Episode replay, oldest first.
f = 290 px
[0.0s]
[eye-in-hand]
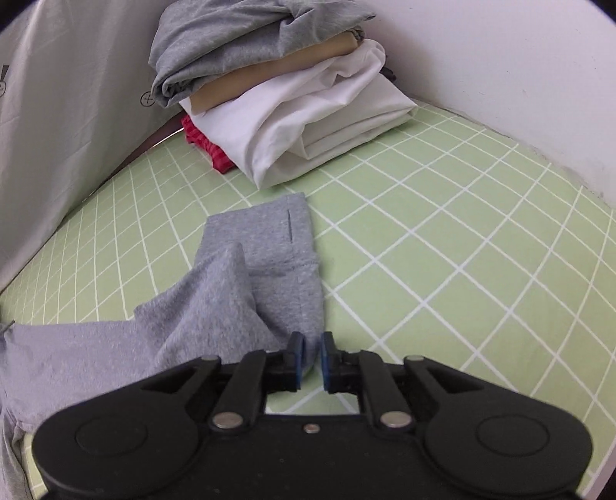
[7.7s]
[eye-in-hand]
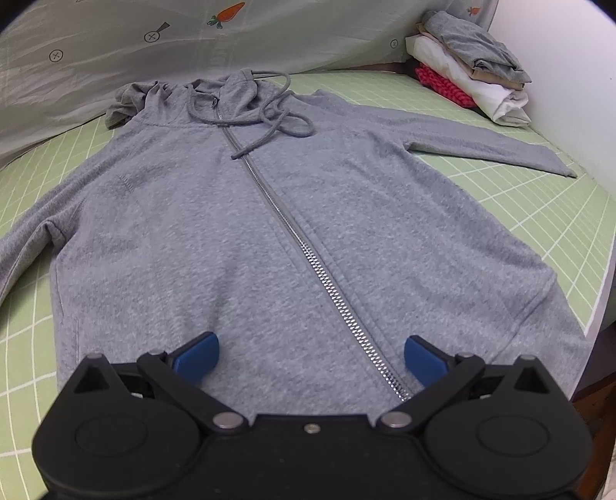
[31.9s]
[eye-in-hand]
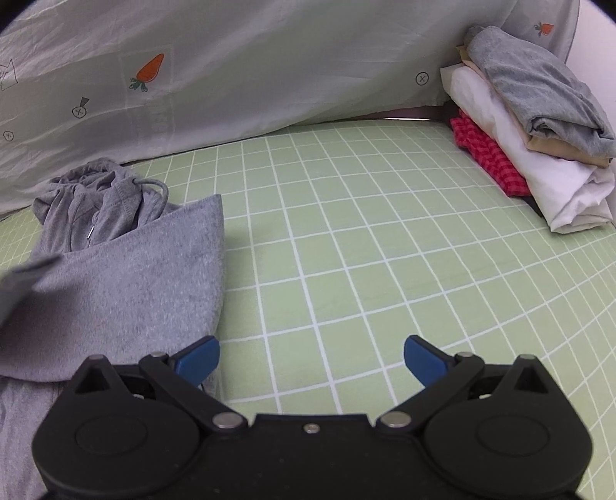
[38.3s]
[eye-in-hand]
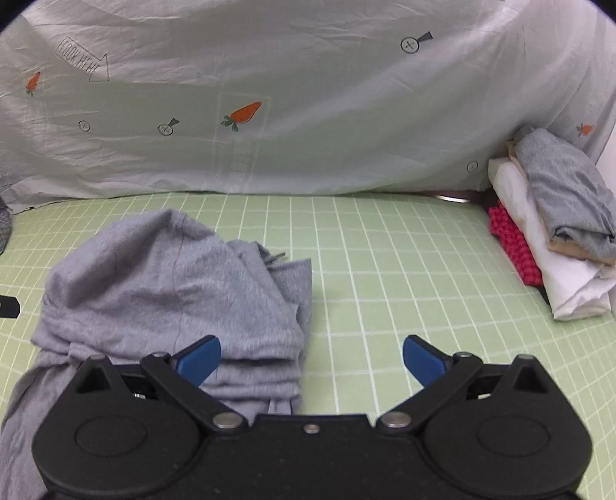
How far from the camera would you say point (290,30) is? About 11.2 in.
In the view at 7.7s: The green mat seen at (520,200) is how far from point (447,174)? Approximately 4.4 in.
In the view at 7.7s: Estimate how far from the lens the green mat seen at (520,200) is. Maybe 11.5 in.
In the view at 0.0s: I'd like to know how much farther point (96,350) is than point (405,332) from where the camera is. About 1.2 in.
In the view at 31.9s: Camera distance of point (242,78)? Roughly 13.1 in.
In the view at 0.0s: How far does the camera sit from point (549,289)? Estimated at 6.0 in.
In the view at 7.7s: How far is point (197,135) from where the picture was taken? About 11.2 in.
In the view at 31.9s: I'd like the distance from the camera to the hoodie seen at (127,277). That's 8.3 in.
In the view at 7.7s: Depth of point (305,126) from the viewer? Looks like 12.3 in.
